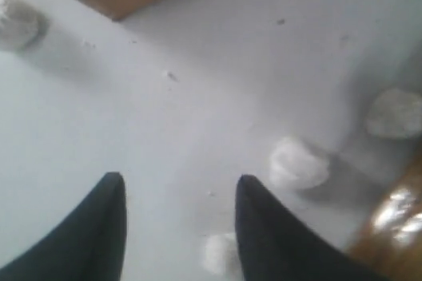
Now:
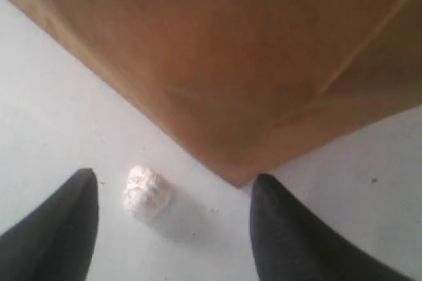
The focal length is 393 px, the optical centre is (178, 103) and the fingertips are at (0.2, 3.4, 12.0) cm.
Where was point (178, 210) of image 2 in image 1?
[47, 41]
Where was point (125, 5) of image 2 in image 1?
out of view
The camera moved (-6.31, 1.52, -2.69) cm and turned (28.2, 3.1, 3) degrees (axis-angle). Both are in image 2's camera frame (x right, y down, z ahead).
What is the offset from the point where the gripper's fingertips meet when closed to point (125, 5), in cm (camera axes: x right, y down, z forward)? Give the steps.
Match in image 1: out of view, so can't triangulate
Depth by eye ≈ 10.2 cm
Right of the camera = (x − centre x) × depth / focal length = (125 − 178) × 10.2 / 393 = -1.4 cm
Down from the camera = (y − centre y) × depth / focal length = (5 − 103) × 10.2 / 393 = -2.5 cm
Offset = (right, down, depth) − fingertips = (-1.4, -2.5, 10.2) − (0.2, 3.4, 12.0) = (-1.6, -5.9, -1.8) cm
If I closed now, would that point be between the fingertips? no
